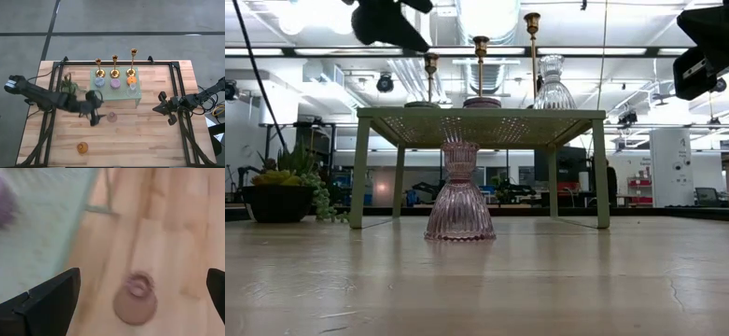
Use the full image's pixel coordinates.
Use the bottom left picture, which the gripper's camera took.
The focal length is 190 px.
Confirm or deny: the pink holder at pixel column 136, row 298 is wider than 4 inches. Answer yes or no.
No.
So how far away from us is the pink holder at pixel column 136, row 298 in this picture in inches?
12.3 inches.
